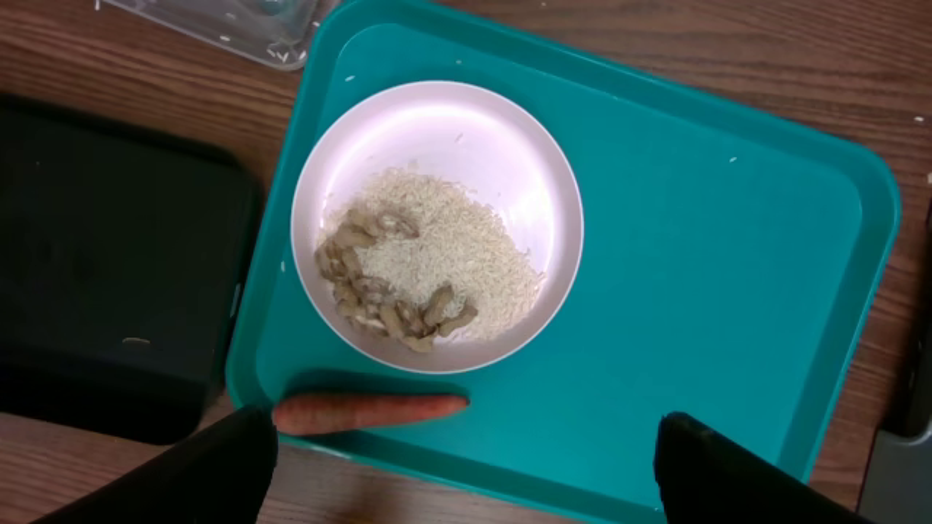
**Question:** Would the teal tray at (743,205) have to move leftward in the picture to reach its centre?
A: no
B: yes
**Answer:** B

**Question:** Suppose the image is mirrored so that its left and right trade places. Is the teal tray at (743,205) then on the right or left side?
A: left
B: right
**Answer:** A

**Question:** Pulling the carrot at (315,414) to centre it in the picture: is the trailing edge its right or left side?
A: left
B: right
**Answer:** A

